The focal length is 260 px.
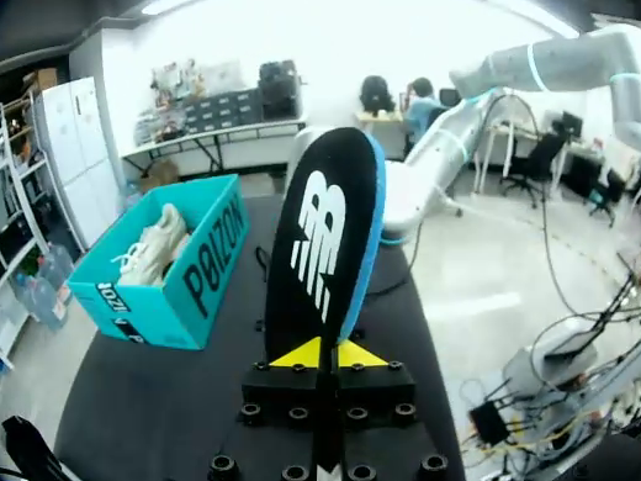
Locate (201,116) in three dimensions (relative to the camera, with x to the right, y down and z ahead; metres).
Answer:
(-1.287, -1.321, 2.361)

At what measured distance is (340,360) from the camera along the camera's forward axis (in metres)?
0.09

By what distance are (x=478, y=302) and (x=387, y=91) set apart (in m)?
2.29

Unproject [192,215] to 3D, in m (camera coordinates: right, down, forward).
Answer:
(-0.369, -0.072, 0.687)

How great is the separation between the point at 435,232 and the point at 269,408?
6.828ft

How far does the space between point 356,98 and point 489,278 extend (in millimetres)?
2283

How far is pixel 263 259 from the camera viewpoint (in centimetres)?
59.5

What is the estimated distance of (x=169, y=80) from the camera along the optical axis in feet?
7.90

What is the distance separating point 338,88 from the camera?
251.9 centimetres

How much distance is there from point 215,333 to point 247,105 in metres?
2.47

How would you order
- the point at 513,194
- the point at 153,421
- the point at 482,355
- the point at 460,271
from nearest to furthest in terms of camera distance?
the point at 153,421 < the point at 482,355 < the point at 460,271 < the point at 513,194

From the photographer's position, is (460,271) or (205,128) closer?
(460,271)

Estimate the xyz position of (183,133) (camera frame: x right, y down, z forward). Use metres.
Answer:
(-1.618, -1.239, 2.562)

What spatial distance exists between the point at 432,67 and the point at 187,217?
9.875ft

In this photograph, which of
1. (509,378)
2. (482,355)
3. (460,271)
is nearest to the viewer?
(509,378)

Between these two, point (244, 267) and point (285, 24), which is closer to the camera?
point (244, 267)

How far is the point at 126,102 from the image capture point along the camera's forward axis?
7.582ft

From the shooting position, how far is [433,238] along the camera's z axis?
186.4 cm

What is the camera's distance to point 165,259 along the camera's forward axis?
0.56 metres

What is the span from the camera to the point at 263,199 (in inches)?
33.71

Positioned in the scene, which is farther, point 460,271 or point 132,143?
point 132,143

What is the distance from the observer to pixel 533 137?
2163mm

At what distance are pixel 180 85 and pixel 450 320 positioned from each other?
141.27 inches
